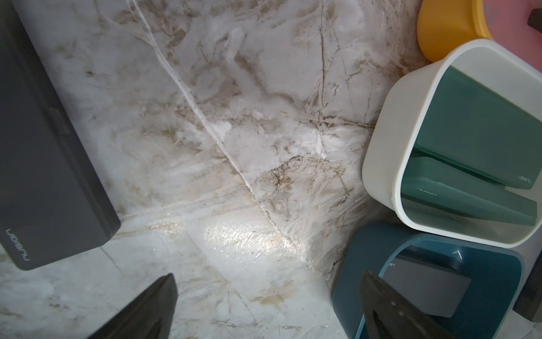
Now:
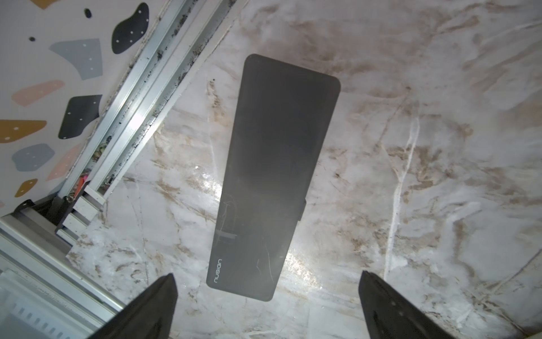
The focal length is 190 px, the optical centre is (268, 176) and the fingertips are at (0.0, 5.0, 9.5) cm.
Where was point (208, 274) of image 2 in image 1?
[12, 255]
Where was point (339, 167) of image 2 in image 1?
[84, 63]
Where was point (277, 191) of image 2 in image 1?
out of view
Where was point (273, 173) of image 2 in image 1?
out of view
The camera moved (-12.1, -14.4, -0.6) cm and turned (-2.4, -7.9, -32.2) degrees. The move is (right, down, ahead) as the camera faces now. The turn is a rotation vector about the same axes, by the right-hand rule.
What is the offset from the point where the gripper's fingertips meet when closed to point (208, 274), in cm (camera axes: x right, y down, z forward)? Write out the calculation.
Match in image 1: (12, 255)
Lens distortion: small
With the camera's turn undone = (12, 255) rotated by (2.4, 7.9, 32.2) degrees = (74, 117)
Parallax in y = 117 − 274 = -157 px
Pixels from centre = 117 − 176 = -59 px
Depth = (focal length × move down − pixels from centre × move ahead) ÷ parallax = (190 × (-14.4) − (-59) × (-0.6)) ÷ (-157) = (-2736 − 35.4) ÷ (-157) = -2771.4 ÷ (-157) = 17.7 cm
Right of the camera ≈ -5.5 cm
Down from the camera ≈ 8.5 cm
Offset = (right, down, depth) − fingertips = (-5.5, 8.5, 17.7) − (0.0, 5.0, 9.5) = (-5.5, 3.5, 8.2) cm
Between the fingers? no
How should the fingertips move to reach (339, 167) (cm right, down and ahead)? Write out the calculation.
Match in image 1: (84, 63)
Lens distortion: small
With the camera's turn undone = (84, 63) rotated by (2.4, 7.9, 32.2) degrees = (204, -7)
Parallax in y = -7 − 167 = -174 px
Pixels from centre = -7 − 176 = -183 px
Depth = (focal length × move down − pixels from centre × move ahead) ÷ parallax = (190 × (-14.4) − (-183) × (-0.6)) ÷ (-174) = (-2736 − 109.8) ÷ (-174) = -2845.8 ÷ (-174) = 16.4 cm
Right of the camera = (x − centre x) × depth ÷ focal length = (339 − 268) × 16.4 ÷ 190 = 6.1 cm
Down from the camera = (y − centre y) × depth ÷ focal length = (167 − 176) × 16.4 ÷ 190 = -0.8 cm
Offset = (right, down, depth) − fingertips = (6.1, -0.8, 16.4) − (0.0, 5.0, 9.5) = (6.1, -5.8, 6.9) cm
Between the fingers? no
